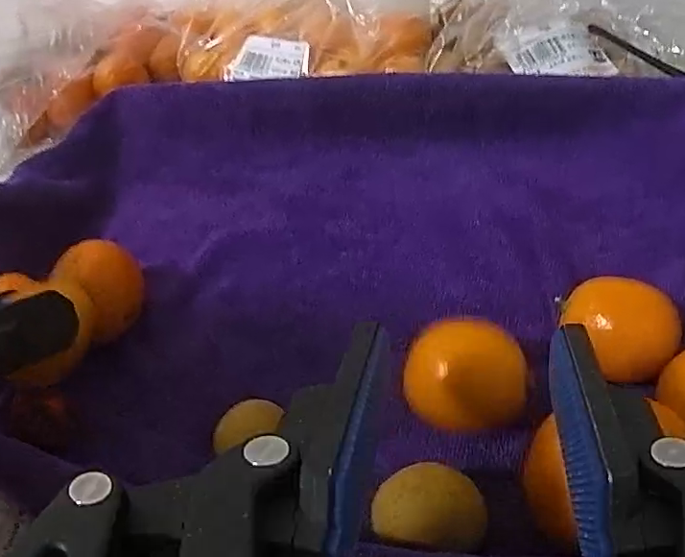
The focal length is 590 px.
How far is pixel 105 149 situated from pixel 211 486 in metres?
0.262

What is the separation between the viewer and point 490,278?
206 millimetres

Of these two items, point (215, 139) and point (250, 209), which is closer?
point (250, 209)

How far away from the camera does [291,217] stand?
252 millimetres

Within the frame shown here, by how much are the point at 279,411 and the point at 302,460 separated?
0.285 feet

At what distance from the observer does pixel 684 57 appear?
232 millimetres

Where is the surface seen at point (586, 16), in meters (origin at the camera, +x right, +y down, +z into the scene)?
(0.119, -0.130, 0.255)

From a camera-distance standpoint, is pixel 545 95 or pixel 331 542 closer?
pixel 331 542

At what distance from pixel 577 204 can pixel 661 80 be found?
0.233 ft

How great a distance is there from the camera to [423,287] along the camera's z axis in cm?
21.0

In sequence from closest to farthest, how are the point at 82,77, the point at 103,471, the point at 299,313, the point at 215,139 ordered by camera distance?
the point at 103,471
the point at 299,313
the point at 215,139
the point at 82,77

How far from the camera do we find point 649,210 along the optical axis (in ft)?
0.682

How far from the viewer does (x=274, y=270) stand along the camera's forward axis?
232 mm

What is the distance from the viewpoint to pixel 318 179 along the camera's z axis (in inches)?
10.56

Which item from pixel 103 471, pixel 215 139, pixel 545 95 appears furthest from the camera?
pixel 215 139

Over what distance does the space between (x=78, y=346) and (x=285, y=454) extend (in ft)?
0.459

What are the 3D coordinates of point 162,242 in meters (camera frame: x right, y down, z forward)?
(-0.082, -0.014, 0.260)

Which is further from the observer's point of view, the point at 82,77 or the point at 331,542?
the point at 82,77

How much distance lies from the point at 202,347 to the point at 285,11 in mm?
224

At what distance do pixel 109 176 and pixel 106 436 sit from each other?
15.4 cm

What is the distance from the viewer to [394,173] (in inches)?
10.19

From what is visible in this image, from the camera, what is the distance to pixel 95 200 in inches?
11.15

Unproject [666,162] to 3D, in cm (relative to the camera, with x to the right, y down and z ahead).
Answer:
(13.2, -4.6, 21.3)
